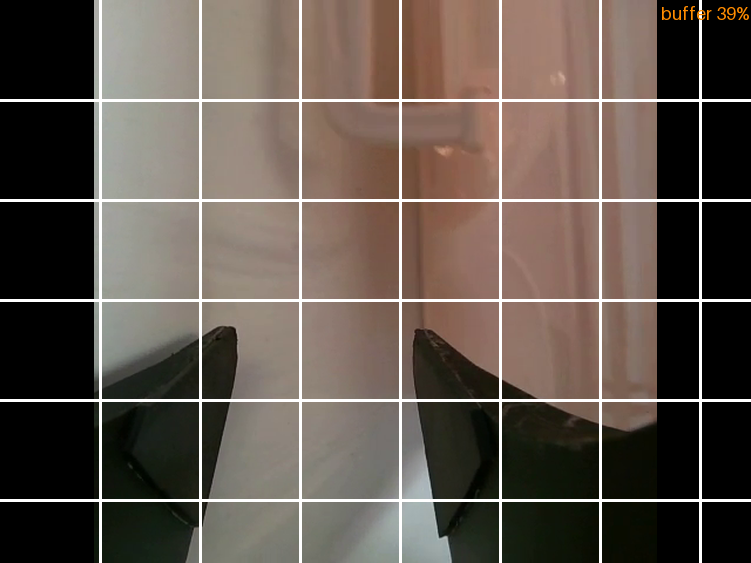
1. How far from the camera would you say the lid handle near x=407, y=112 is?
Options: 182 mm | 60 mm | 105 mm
182 mm
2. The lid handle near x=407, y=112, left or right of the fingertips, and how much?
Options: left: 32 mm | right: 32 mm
right: 32 mm
